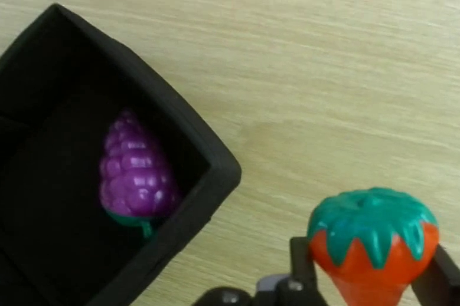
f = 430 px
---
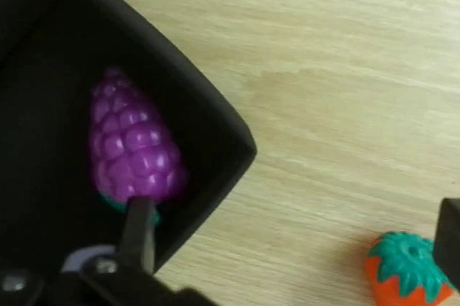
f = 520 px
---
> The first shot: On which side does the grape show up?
left
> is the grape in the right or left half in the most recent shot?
left
